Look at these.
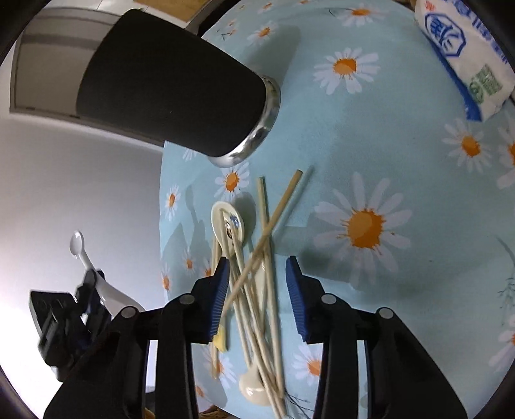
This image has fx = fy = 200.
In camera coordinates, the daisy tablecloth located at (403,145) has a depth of 9.1 centimetres.
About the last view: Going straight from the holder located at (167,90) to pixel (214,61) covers 4.7 centimetres.
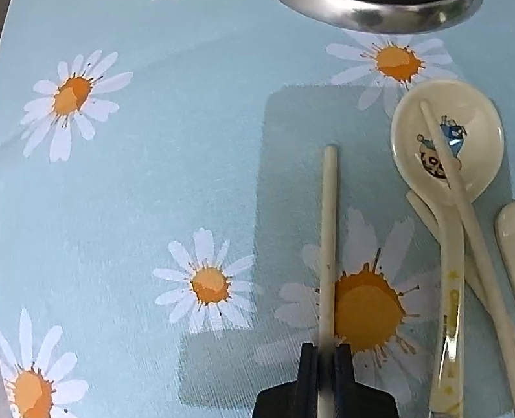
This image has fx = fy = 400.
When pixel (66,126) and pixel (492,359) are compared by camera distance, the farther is pixel (66,126).
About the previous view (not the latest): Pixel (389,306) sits 8.6 centimetres from the camera.
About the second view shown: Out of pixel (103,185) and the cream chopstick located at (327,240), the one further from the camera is pixel (103,185).
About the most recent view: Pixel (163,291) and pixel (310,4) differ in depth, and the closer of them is pixel (163,291).
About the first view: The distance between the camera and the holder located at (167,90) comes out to 11.1 centimetres.
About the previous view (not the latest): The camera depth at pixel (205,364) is 19.2 centimetres.
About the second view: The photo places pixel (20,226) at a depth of 15.7 centimetres.
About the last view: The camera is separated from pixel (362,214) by 13.7 centimetres.
